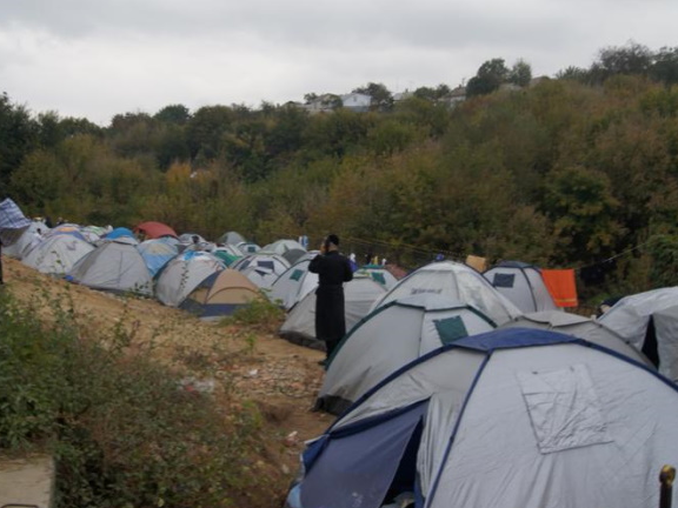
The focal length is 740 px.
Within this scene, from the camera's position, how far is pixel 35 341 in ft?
16.5

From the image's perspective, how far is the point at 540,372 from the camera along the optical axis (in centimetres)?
542

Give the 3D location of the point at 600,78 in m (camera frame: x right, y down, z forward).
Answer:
(15.46, -10.39, 43.88)

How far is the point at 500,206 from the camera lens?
2260 cm

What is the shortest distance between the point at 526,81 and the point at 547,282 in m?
48.9

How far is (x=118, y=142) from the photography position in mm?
64281

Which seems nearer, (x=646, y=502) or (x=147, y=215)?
(x=646, y=502)

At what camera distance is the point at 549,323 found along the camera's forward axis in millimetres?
8468

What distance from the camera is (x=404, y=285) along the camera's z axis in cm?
1197

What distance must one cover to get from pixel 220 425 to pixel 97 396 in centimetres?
101

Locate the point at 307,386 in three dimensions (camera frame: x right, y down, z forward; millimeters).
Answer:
(-415, 1759, 9796)

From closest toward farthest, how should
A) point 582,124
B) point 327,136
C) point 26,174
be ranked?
point 582,124 → point 26,174 → point 327,136

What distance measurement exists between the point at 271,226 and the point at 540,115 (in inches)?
460

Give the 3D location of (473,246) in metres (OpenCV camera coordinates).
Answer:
(4.04, -0.23, 22.21)

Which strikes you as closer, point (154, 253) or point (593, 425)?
point (593, 425)

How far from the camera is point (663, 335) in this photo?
31.2ft

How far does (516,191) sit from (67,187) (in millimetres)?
24594

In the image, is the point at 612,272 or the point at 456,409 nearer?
the point at 456,409

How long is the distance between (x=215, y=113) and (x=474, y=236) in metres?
42.6

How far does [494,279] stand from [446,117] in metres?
29.8

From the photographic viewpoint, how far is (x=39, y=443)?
438 cm

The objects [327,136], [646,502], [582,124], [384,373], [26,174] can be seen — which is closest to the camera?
[646,502]

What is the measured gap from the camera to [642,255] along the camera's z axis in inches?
755
